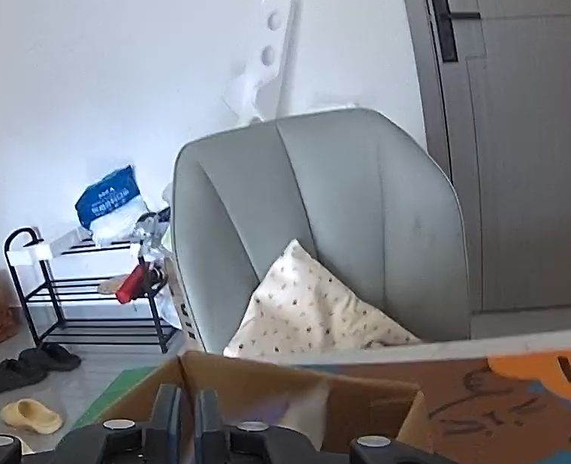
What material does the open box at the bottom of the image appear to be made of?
Brown cardboard

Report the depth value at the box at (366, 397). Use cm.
approx. 27 cm

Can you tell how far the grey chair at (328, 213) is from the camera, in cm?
approx. 89 cm

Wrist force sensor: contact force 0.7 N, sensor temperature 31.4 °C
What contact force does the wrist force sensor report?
0.7 N

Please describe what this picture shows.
The picture shows a room in which a grey padded chair holding a patterned cushion stands behind a table with an open box, with a black rack, some footwear and a grey door in the background.

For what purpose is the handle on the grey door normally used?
It is normally used to open and close the door.

